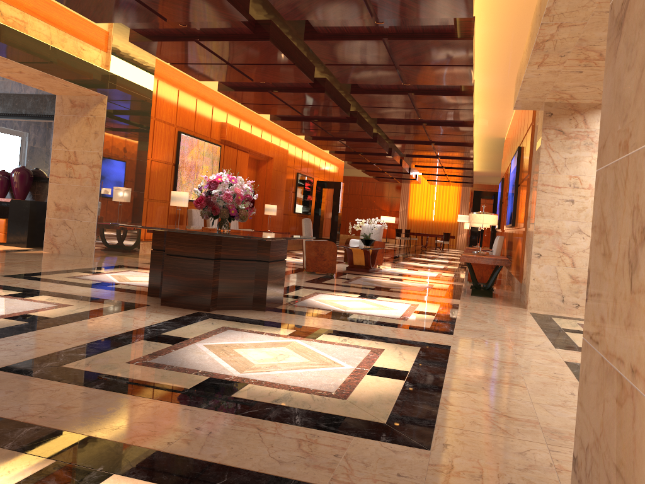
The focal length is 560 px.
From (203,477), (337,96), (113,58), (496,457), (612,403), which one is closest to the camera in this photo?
(612,403)

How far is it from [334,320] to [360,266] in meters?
5.84

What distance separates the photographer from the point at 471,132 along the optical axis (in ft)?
42.7

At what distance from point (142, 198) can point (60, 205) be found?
4.94ft

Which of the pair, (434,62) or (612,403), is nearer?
(612,403)

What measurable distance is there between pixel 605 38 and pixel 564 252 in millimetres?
3150

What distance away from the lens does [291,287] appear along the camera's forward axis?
7644 millimetres

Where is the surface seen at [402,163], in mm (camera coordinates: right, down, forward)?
(3102, -2167, 21561)

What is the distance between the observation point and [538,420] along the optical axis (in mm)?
2893

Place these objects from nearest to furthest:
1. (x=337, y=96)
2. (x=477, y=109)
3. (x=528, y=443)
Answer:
(x=528, y=443) < (x=337, y=96) < (x=477, y=109)

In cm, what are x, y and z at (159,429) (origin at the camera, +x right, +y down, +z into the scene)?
(-69, 88, 235)

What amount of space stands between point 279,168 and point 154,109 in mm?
7017

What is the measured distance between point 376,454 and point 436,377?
1384mm

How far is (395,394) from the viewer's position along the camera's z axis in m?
3.12

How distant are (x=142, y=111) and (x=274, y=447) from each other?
9.26 meters

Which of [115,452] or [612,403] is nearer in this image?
[612,403]

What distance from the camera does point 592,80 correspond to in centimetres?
620

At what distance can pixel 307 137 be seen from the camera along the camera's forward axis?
1638 cm

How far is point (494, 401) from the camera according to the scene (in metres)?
3.15

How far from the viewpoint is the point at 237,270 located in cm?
543

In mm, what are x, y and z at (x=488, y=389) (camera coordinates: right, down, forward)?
(1004, 1029, 3377)

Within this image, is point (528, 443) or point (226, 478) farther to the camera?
point (528, 443)

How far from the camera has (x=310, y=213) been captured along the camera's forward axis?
2167 centimetres
